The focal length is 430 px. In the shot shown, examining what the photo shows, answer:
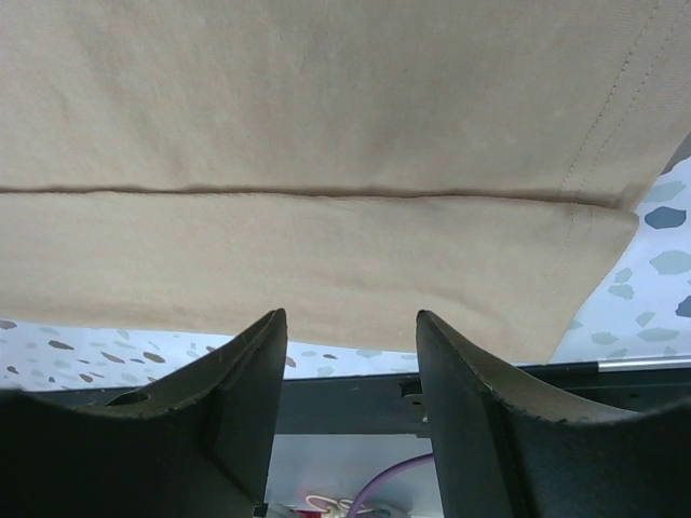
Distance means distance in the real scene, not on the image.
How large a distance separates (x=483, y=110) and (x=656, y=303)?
0.148 m

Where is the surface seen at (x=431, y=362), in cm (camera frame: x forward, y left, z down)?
(11.7, -2.1, 2.7)

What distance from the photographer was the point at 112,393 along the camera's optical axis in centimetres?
40.8

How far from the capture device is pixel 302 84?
14.0 cm

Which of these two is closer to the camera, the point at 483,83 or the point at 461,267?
the point at 483,83

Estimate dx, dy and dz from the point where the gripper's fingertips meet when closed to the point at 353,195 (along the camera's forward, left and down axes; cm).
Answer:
(2.8, -0.1, -4.7)

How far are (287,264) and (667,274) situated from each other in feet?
0.591

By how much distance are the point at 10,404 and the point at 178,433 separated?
2.7 cm

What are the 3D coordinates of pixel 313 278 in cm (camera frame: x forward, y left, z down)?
(22.6, 2.2, 0.7)

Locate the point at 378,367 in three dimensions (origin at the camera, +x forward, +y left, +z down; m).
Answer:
(0.303, -0.017, 0.072)

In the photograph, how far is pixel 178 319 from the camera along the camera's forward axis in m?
0.279

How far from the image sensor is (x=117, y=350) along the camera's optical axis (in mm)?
330

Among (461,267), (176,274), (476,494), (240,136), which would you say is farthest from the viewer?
(176,274)

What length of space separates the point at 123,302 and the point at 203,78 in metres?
0.183

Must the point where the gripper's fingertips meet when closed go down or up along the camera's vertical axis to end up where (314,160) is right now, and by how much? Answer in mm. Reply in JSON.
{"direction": "up", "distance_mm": 59}

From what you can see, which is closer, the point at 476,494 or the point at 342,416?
the point at 476,494

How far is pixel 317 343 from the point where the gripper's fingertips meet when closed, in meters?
0.139

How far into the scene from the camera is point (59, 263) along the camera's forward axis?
0.242 metres

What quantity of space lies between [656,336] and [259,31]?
24.9cm

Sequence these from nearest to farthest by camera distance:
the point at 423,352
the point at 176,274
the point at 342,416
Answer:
the point at 423,352 → the point at 176,274 → the point at 342,416

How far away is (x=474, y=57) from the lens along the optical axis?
0.418ft

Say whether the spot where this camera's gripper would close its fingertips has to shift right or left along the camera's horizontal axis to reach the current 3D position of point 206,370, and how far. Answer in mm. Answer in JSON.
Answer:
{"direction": "left", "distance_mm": 29}

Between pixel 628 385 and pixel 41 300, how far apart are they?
0.387 meters

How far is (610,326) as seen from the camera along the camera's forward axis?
0.757ft

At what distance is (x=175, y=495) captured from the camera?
6.2cm

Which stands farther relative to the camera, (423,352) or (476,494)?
(423,352)

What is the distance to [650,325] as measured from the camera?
8.92 inches
